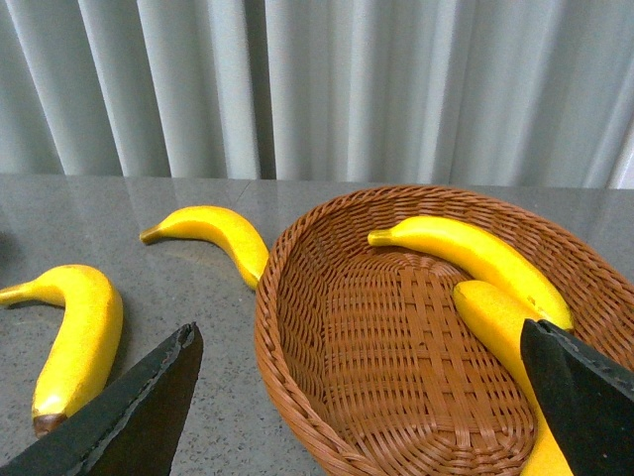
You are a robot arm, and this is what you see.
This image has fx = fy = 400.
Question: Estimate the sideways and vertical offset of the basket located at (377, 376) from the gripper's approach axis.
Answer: right: 1.3 inches, down: 5.9 inches

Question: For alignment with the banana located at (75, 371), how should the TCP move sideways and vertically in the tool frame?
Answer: left: 6.4 inches, down: 4.9 inches

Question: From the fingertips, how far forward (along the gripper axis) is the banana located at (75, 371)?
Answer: about 3.8 inches

